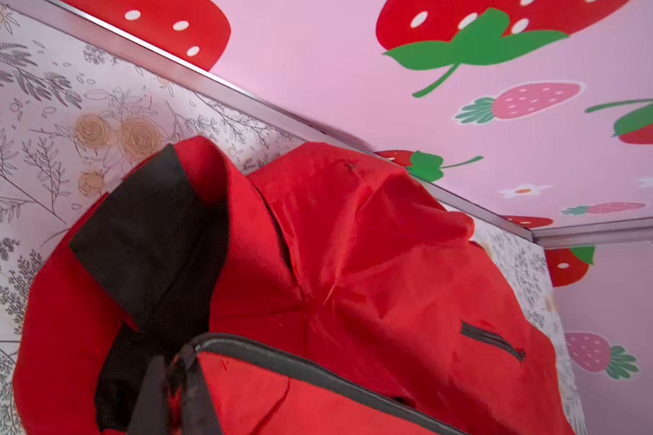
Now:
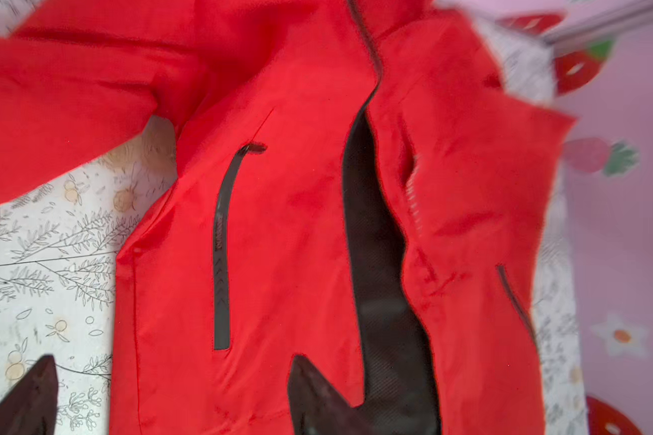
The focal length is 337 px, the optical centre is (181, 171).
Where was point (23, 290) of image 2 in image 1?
out of view
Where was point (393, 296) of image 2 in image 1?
out of view
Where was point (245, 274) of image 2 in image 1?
out of view
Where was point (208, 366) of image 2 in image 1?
out of view
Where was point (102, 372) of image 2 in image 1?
out of view
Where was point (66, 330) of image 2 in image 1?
out of view
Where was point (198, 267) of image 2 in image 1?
out of view
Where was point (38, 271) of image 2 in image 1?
out of view
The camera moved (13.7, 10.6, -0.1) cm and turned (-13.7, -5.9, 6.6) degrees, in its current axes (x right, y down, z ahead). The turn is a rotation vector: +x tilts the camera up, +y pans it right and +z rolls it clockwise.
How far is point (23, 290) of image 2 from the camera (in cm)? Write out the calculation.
In image 1: out of view, so can't triangulate
Depth ≈ 25.5 cm
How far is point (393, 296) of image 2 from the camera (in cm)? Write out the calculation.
In image 1: out of view, so can't triangulate
Depth ≈ 36.3 cm
